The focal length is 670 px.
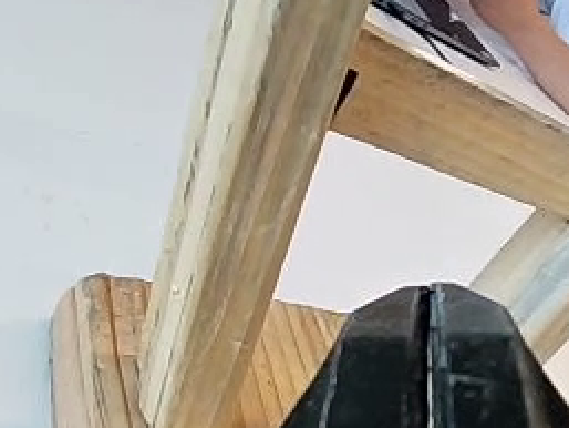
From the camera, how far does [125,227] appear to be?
0.924ft

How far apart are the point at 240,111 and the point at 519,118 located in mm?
76

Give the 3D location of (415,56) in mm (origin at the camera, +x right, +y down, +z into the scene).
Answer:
(29, -35, 149)

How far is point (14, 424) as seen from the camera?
7.69 inches

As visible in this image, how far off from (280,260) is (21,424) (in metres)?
0.093

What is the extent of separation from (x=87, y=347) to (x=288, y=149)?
0.312 ft

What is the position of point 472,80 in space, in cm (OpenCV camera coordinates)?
(4.5, -3.2, 15.8)

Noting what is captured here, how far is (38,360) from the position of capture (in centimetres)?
21.5

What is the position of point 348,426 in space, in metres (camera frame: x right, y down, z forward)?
(0.006, 0.021, 0.065)

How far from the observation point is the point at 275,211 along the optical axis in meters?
0.147

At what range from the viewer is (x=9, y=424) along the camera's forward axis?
195mm

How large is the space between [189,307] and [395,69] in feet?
0.230

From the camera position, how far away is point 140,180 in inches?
12.21

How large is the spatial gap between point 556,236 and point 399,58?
91 millimetres

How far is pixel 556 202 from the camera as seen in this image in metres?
0.186

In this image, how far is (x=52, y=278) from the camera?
243 millimetres

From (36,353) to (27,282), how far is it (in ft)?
0.097

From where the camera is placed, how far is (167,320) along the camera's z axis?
16.7cm
